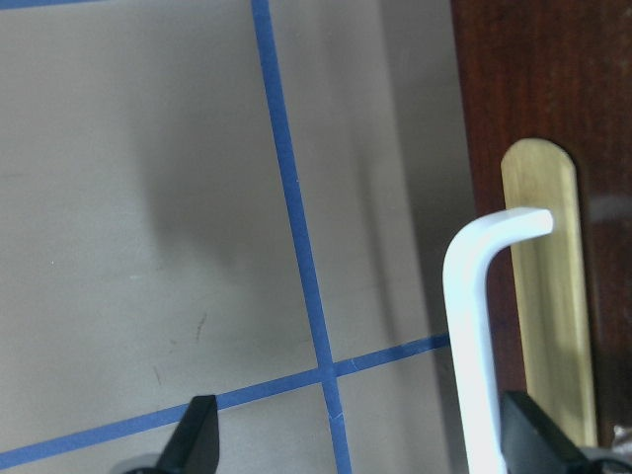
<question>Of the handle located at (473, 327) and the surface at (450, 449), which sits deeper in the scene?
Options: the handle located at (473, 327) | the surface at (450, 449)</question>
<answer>the surface at (450, 449)</answer>
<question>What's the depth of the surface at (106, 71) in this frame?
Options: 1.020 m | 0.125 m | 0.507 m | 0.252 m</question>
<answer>0.252 m</answer>
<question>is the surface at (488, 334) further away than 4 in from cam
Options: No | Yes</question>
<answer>Yes</answer>
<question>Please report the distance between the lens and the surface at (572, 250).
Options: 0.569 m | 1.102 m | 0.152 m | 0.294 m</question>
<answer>0.152 m</answer>
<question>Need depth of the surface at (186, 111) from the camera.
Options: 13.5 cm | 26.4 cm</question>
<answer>26.4 cm</answer>
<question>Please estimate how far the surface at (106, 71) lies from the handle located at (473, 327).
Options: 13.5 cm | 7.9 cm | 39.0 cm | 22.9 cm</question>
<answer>22.9 cm</answer>
